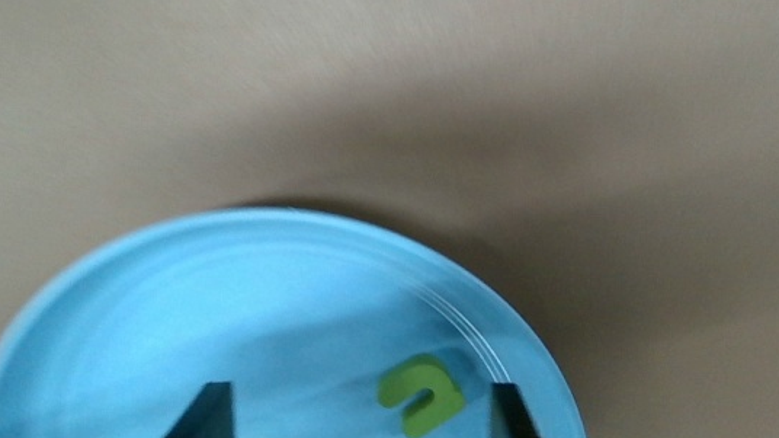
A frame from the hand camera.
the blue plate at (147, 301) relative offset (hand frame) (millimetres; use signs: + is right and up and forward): -69, 26, 16
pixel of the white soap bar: Not visible
